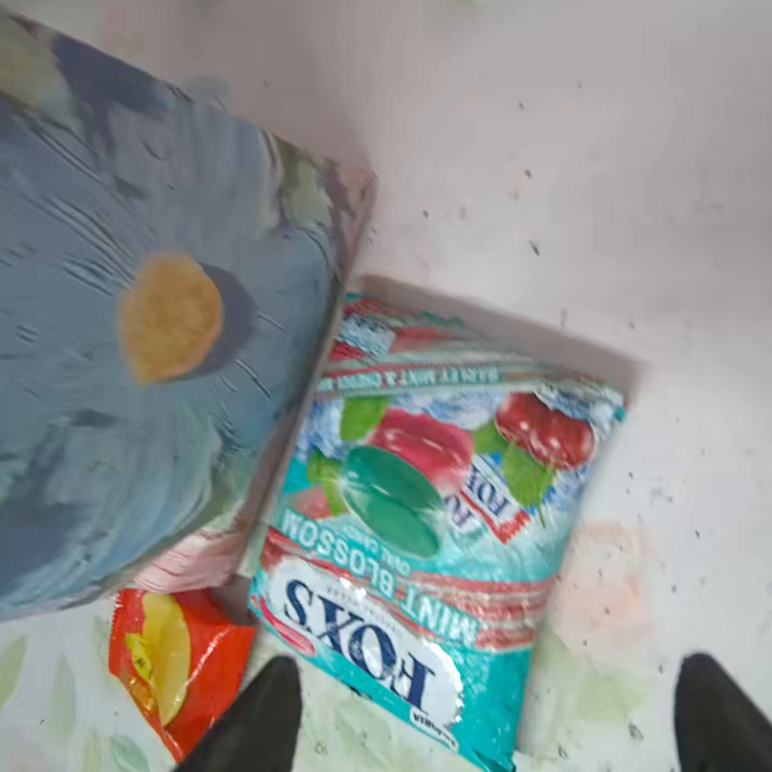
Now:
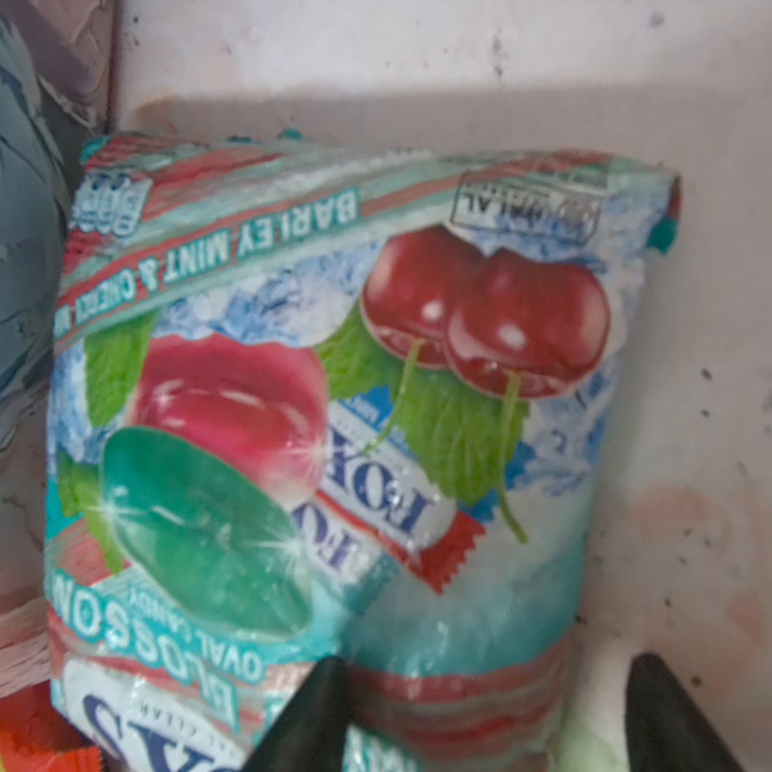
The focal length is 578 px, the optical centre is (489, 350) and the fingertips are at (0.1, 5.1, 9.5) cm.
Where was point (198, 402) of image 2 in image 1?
[409, 441]
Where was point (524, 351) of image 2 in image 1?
[558, 450]
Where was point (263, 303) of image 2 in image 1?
[449, 405]
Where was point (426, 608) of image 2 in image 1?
[497, 550]
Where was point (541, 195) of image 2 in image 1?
[574, 390]
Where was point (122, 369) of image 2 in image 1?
[367, 418]
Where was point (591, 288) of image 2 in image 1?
[588, 431]
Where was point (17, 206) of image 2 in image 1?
[312, 322]
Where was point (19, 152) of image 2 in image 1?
[320, 298]
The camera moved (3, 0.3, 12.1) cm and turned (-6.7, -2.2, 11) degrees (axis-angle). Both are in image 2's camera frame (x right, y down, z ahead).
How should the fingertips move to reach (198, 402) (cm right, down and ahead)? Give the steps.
Match in image 1: (409, 441)
Lens distortion: small
Without the rotation = (409, 441) rotated by (6.7, 2.2, -11) degrees = (444, 384)
Disparity in x = 444 - 198 = 246 px
Pixels from centre = 444 - 489 = -45 px
Depth = (focal length × move right - pixels from centre × move ahead) / disparity = (578 × 3 - (-45) × 12.1) / 246 = (1734 - (-544.5)) / 246 = 2278.5 / 246 = 9.3 cm
Right of the camera = (x - centre x) × depth / focal length = (198 - 489) × 9.3 / 578 = -4.7 cm
Down from the camera = (y - centre y) × depth / focal length = (402 - 350) × 9.3 / 578 = 0.8 cm
From the fingertips = (right, down, depth) - fingertips = (-4.7, 0.8, 9.3) - (0.1, 5.1, 9.5) = (-4.8, -4.3, -0.2) cm
Would closing now pinch that exact spot? no
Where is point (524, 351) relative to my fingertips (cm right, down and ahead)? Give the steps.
Match in image 1: (558, 450)
Lens distortion: small, but non-square pixels can throw off triangulation
Estimated depth ≈ 8.0 cm
Right of the camera = (x - centre x) × depth / focal length = (524 - 489) × 8.0 / 578 = 0.5 cm
Down from the camera = (y - centre y) × depth / focal length = (351 - 350) × 8.0 / 578 = 0.0 cm
From the fingertips = (right, down, depth) - fingertips = (0.5, 0.0, 8.0) - (0.1, 5.1, 9.5) = (0.4, -5.1, -1.5) cm
Would closing now pinch that exact spot? no
